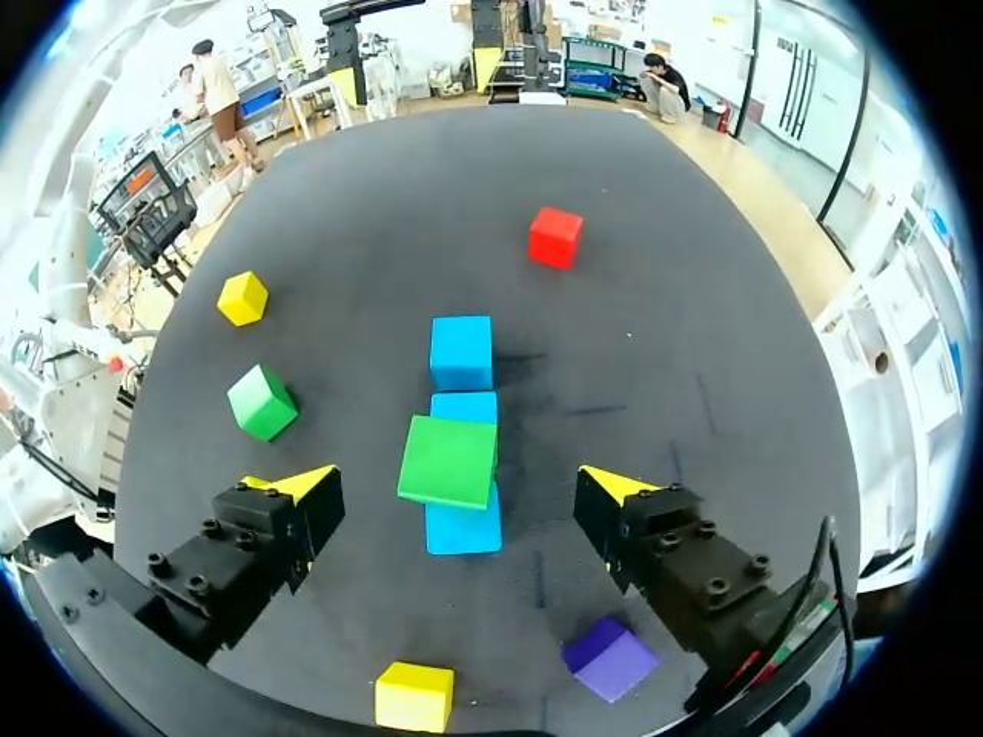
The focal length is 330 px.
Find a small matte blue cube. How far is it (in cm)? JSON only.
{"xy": [458, 338], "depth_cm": 16.3}
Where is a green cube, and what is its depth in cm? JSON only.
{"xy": [449, 456], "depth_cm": 10.4}
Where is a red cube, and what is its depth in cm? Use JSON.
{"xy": [555, 234], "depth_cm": 20.0}
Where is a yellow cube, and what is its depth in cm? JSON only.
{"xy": [243, 298], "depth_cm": 20.4}
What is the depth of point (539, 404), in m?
0.173
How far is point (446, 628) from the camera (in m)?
0.116
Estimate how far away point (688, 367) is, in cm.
17.3
